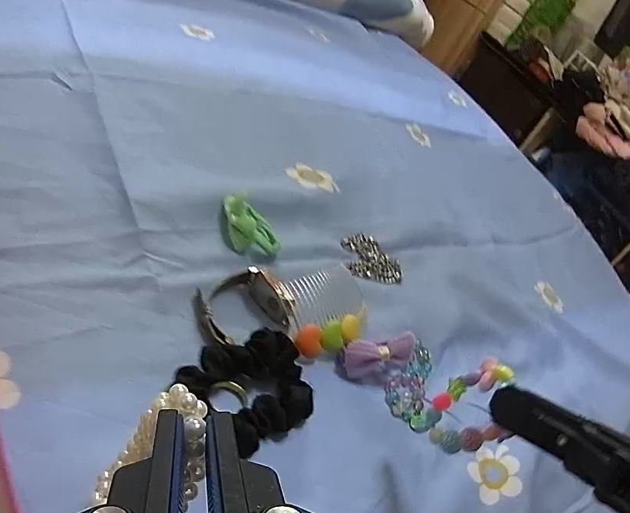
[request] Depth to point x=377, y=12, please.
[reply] About 106.2 cm.
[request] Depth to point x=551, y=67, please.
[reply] About 174.3 cm.
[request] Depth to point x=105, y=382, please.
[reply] About 21.7 cm.
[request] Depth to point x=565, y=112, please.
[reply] About 168.8 cm.
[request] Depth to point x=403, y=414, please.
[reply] About 29.9 cm.
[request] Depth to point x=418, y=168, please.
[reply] About 60.3 cm.
